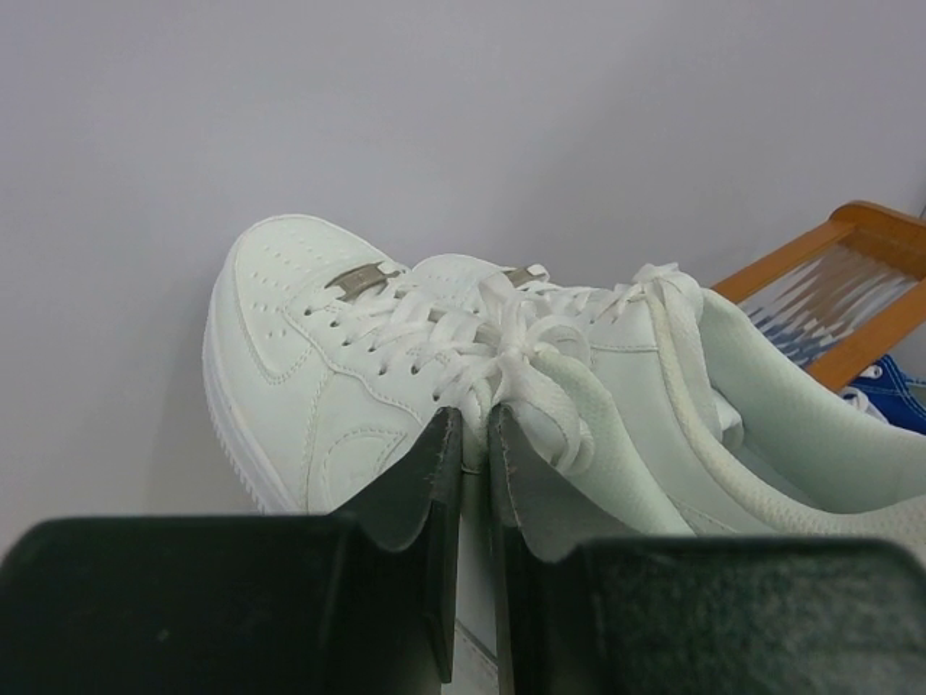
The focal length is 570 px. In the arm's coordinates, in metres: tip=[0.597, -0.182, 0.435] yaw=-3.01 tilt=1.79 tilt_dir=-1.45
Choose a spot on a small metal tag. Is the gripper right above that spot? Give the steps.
Small metal tag: pixel (368, 275)
Spot straight below the gripper: (473, 421)
Error right in the image ≈ -0.043 m
Error up in the image ≈ 0.088 m
Image right, in the arm's axes = (cos(yaw), sin(yaw)) = (cos(-3.01), sin(-3.01)) = (-0.991, -0.131)
Image up, in the arm's axes = (-sin(yaw), cos(yaw)) = (0.131, -0.991)
Move = error right · image right + error up · image up = -0.043 · (-0.991, -0.131) + 0.088 · (0.131, -0.991) = (0.054, -0.082) m
New position = tip + move = (0.597, -0.182) + (0.054, -0.082) = (0.651, -0.264) m
Length of the move = √(0.054² + (-0.082)²) = 0.098 m
Lined up (within 0.02 m)? 0.098 ≥ 0.02, so no
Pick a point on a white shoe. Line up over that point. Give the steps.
White shoe: pixel (333, 358)
Spot straight below the gripper: (473, 421)
Error right in the image ≈ -0.051 m
Error up in the image ≈ 0.048 m
Image right, in the arm's axes = (cos(yaw), sin(yaw)) = (cos(-3.01), sin(-3.01)) = (-0.991, -0.131)
Image up, in the arm's axes = (-sin(yaw), cos(yaw)) = (0.131, -0.991)
Move = error right · image right + error up · image up = -0.051 · (-0.991, -0.131) + 0.048 · (0.131, -0.991) = (0.057, -0.041) m
New position = tip + move = (0.597, -0.182) + (0.057, -0.041) = (0.654, -0.223) m
Length of the move = √(0.057² + (-0.041)²) = 0.070 m
Lined up before the move (within 0.02 m)? 0.070 ≥ 0.02, so no
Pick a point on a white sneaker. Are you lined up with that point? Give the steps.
White sneaker: pixel (767, 456)
Spot straight below the gripper: (473, 421)
Error right in the image ≈ 0.107 m
Error up in the image ≈ 0.036 m (as if seen from straight overhead; perspective puts the point's pixel below the landing spot)
Image right, in the arm's axes = (cos(yaw), sin(yaw)) = (cos(-3.01), sin(-3.01)) = (-0.991, -0.131)
Image up, in the arm's axes = (-sin(yaw), cos(yaw)) = (0.131, -0.991)
Move = error right · image right + error up · image up = 0.107 · (-0.991, -0.131) + 0.036 · (0.131, -0.991) = (-0.101, -0.050) m
New position = tip + move = (0.597, -0.182) + (-0.101, -0.050) = (0.496, -0.232) m
Length of the move = √((-0.101)² + (-0.050)²) = 0.113 m
Lined up (within 0.02 m)? 0.113 ≥ 0.02, so no
